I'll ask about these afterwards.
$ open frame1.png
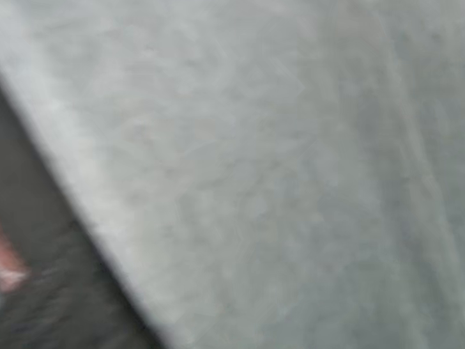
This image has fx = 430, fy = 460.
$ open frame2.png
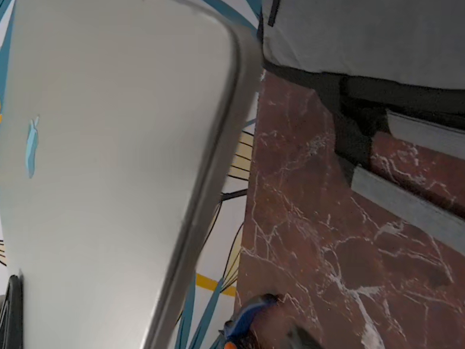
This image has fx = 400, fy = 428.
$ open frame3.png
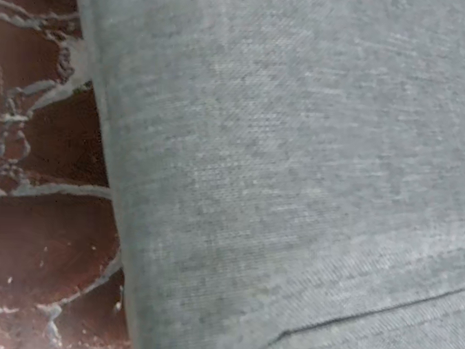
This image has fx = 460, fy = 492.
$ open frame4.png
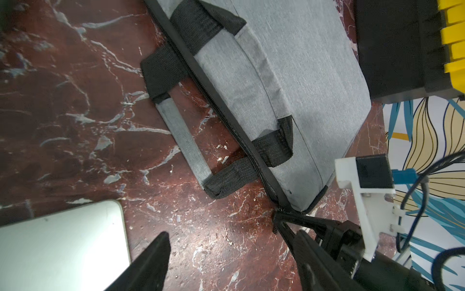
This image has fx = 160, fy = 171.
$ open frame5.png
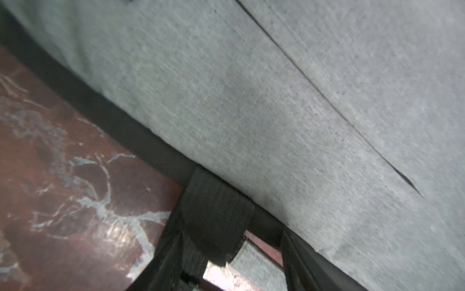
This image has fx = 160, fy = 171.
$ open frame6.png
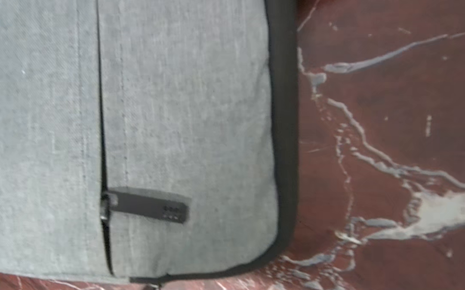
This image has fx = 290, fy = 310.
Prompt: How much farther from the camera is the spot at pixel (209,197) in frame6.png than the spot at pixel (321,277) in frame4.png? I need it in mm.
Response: 42 mm

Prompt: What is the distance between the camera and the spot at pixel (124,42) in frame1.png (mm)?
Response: 80 mm

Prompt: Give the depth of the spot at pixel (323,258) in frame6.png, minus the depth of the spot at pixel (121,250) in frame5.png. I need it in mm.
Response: 40 mm

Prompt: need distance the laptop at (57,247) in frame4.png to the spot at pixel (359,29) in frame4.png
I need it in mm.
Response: 612 mm

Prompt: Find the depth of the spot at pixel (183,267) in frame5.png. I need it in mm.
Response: 83 mm

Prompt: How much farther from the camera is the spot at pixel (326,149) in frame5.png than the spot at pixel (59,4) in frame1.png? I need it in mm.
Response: 21 mm

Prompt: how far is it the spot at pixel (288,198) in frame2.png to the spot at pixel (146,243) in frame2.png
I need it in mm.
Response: 357 mm

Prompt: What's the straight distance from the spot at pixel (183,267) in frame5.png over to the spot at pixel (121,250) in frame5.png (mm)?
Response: 45 mm

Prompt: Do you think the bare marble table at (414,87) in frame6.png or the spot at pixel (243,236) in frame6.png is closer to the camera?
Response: the spot at pixel (243,236) in frame6.png

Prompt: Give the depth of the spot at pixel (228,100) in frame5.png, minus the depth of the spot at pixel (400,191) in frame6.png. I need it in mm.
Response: -49 mm

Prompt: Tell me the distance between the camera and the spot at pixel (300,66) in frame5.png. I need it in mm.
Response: 87 mm

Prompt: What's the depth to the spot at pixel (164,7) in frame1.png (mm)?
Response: 85 mm

